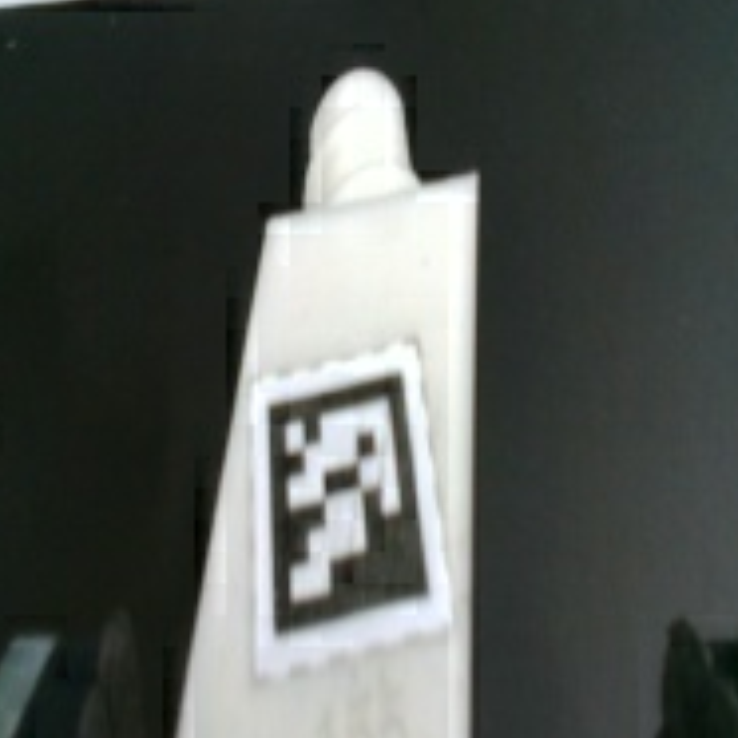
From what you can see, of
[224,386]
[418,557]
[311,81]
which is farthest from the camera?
[311,81]

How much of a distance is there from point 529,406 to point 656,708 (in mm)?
39

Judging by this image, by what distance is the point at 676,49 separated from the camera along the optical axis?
166mm

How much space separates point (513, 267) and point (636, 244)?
0.093ft

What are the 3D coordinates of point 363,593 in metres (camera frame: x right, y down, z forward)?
(-0.001, 0.016, 0.079)

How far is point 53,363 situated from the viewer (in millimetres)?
137

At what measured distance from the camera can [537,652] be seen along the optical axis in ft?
0.37

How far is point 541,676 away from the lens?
0.11 meters

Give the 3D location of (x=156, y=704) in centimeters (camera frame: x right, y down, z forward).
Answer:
(-3.8, 3.3, 11.1)

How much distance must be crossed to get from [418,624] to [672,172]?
109 mm

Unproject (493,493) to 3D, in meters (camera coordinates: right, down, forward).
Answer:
(0.024, 0.014, 0.123)

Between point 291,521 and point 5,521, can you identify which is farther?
point 5,521

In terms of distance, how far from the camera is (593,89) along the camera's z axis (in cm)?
16.2

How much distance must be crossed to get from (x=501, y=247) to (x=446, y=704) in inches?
3.28

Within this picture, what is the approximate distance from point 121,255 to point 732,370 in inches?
5.34

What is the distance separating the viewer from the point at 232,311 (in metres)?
0.14

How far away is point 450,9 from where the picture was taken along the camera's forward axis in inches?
6.89

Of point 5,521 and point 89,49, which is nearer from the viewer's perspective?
point 5,521

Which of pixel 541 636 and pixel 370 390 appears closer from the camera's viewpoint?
pixel 370 390

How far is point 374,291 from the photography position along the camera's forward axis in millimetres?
96

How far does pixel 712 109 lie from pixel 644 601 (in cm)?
8.2

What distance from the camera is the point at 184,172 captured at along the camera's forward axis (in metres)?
0.16

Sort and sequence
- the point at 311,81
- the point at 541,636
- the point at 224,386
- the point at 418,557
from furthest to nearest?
the point at 311,81, the point at 224,386, the point at 541,636, the point at 418,557
